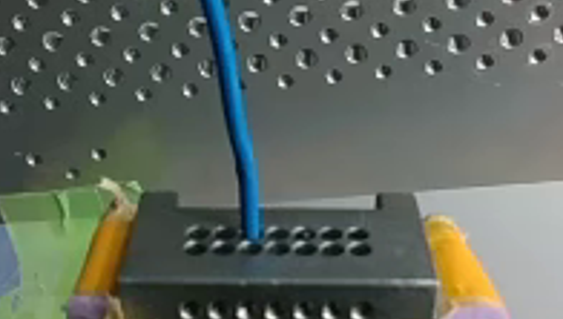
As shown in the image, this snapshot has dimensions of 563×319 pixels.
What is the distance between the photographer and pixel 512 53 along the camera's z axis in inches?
13.37

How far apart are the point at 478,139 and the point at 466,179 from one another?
0.023 meters

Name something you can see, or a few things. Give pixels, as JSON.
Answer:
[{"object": "connector", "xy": [274, 300]}]

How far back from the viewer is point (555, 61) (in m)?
0.342

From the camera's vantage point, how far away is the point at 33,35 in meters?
0.342

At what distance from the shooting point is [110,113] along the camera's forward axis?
0.366 meters

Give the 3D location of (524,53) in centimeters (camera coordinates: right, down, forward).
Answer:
(9.5, -4.2, 33.9)

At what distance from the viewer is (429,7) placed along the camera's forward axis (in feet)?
1.075

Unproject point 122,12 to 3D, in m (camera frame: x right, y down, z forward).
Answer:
(-0.063, -0.058, 0.338)

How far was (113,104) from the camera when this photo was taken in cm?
36.4

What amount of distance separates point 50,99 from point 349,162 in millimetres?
132

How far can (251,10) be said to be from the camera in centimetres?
33.1

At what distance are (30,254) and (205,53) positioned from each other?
14.0 centimetres

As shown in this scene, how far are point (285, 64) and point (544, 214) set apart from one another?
192 mm

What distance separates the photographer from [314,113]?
1.191ft

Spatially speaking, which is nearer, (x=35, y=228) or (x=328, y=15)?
(x=328, y=15)
